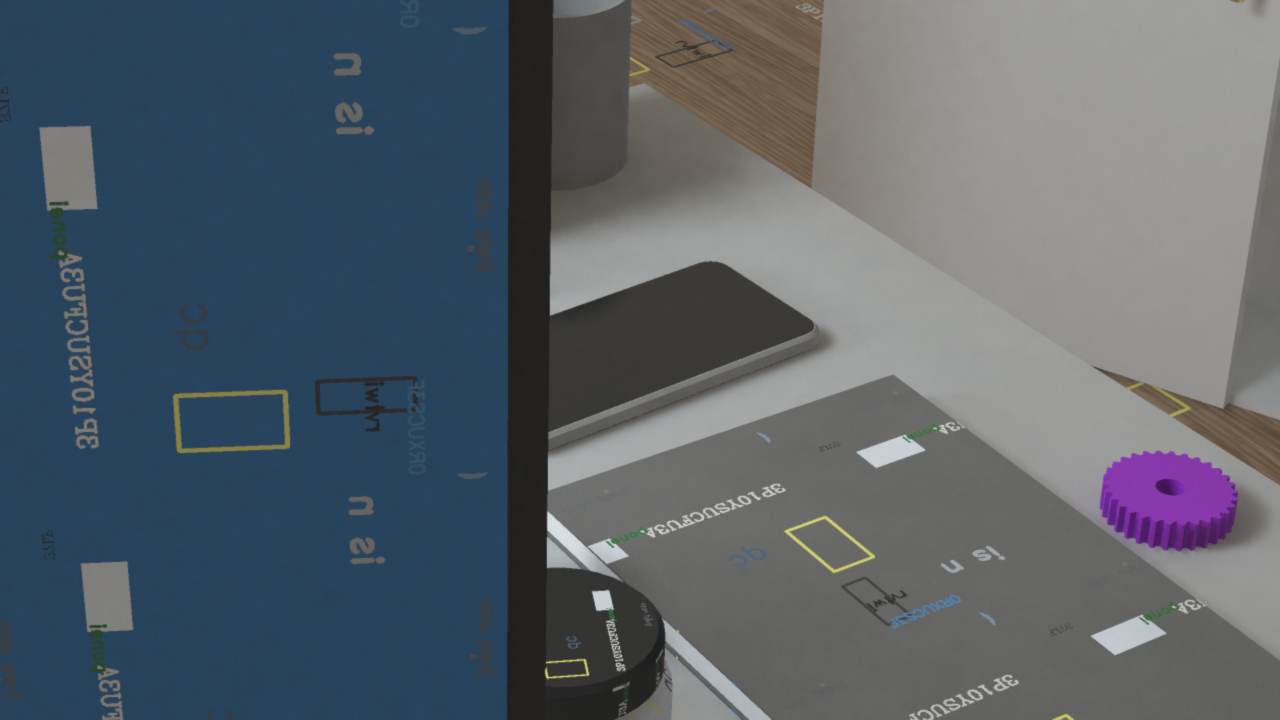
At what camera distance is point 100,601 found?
62.1 cm

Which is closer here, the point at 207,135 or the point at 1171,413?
the point at 207,135

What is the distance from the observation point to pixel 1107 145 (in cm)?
220.3

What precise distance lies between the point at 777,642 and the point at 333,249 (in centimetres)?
39.8

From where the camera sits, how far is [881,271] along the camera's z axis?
1191 millimetres

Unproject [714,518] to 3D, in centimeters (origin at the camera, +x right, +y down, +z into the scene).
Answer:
(2.7, 5.7, 100.7)

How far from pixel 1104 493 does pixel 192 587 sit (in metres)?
0.493

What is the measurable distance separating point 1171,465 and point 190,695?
0.510 metres

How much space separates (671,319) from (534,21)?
22.79 inches

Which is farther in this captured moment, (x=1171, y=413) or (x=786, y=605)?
(x=1171, y=413)

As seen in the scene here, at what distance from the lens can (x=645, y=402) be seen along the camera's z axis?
1.084 meters

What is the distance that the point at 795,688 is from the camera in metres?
0.924

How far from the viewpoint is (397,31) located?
0.557m

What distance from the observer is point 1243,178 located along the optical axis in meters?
2.149

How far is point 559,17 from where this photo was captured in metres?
1.202

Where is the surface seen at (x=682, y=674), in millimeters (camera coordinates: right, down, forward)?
(14, 107, 948)
